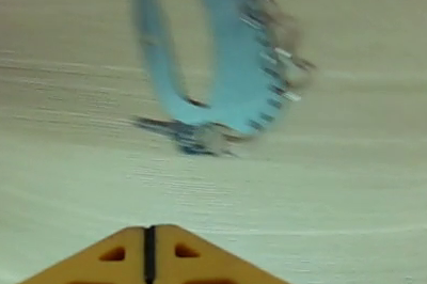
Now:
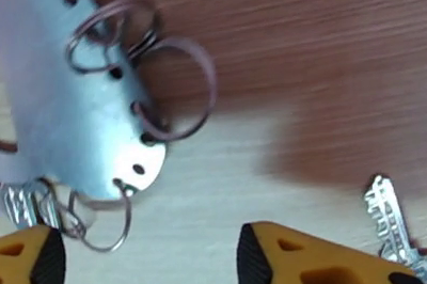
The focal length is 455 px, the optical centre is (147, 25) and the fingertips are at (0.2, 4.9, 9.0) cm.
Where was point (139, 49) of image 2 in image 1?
[286, 67]
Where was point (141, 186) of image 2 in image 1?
[265, 128]
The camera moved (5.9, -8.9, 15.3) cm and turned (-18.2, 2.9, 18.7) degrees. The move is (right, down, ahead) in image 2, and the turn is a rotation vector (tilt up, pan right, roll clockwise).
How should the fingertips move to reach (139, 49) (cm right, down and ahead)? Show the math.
Match in image 1: (286, 67)
Lens distortion: small
Corrected for the turn = (286, 67) rotated by (18.2, -2.9, -18.7) degrees = (248, -121)
Disparity in y = -121 − 49 = -170 px
Pixels from centre = -121 − 25 = -146 px
Depth = (focal length × move down − pixels from centre × move ahead) / disparity = (455 × (-8.9) − (-146) × 15.3) / (-170) = (-4049.5 − (-2233.8)) / (-170) = -1815.7 / (-170) = 10.7 cm
Right of the camera = (x − centre x) × depth / focal length = (139 − 147) × 10.7 / 455 = -0.2 cm
Down from the camera = (y − centre y) × depth / focal length = (49 − 25) × 10.7 / 455 = 0.6 cm
Offset = (right, down, depth) − fingertips = (-0.2, 0.6, 10.7) − (0.2, 4.9, 9.0) = (-0.4, -4.3, 1.7) cm
Between the fingers? no
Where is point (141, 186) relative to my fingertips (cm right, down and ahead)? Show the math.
Match in image 1: (265, 128)
Lens distortion: small
Corrected for the turn = (265, 128) rotated by (18.2, -2.9, -18.7) degrees = (243, -55)
Disparity in y = -55 − 186 = -241 px
Pixels from centre = -55 − 25 = -80 px
Depth = (focal length × move down − pixels from centre × move ahead) / disparity = (455 × (-8.9) − (-80) × 15.3) / (-241) = (-4049.5 − (-1224)) / (-241) = -2825.5 / (-241) = 11.7 cm
Right of the camera ≈ -0.2 cm
Down from the camera ≈ 4.4 cm
Offset = (right, down, depth) − fingertips = (-0.2, 4.4, 11.7) − (0.2, 4.9, 9.0) = (-0.4, -0.5, 2.7) cm
Between the fingers? no
